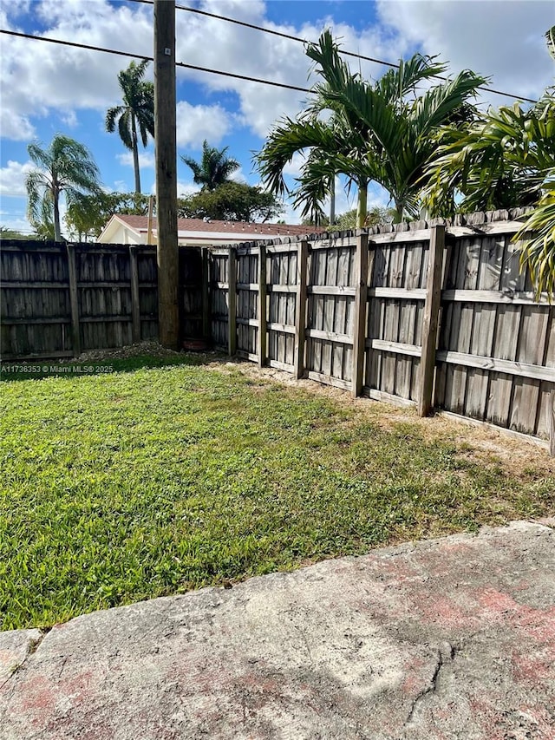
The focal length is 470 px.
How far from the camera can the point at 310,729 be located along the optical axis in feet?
4.60

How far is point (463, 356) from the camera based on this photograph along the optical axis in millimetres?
4328

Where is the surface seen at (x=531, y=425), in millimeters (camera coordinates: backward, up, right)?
(-3869, -456, 2086)

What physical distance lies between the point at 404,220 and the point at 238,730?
6.71 meters

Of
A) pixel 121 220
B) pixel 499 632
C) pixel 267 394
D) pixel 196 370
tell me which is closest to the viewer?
pixel 499 632

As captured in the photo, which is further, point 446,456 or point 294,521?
point 446,456

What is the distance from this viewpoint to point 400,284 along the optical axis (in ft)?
15.9

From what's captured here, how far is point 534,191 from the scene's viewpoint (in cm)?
467

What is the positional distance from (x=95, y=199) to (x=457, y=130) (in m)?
19.3

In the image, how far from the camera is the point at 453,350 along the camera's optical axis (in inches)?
175

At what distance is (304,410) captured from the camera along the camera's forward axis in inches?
193

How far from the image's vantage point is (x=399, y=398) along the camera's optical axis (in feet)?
16.5

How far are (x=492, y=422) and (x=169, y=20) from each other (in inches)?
308

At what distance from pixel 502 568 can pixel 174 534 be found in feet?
5.39

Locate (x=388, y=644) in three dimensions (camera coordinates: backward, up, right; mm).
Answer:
(-1764, -1027, 414)

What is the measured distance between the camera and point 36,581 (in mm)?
2104

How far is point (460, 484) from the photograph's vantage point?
3.17 meters

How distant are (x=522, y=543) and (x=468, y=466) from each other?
3.33 feet

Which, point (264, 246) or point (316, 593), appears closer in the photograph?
point (316, 593)

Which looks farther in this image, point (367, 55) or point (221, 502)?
point (367, 55)

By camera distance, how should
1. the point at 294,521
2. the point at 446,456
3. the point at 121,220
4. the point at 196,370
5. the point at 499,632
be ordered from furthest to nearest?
the point at 121,220
the point at 196,370
the point at 446,456
the point at 294,521
the point at 499,632

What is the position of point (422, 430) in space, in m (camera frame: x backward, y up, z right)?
(-4.28, -0.55, 1.32)

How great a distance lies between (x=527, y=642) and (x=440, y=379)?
120 inches
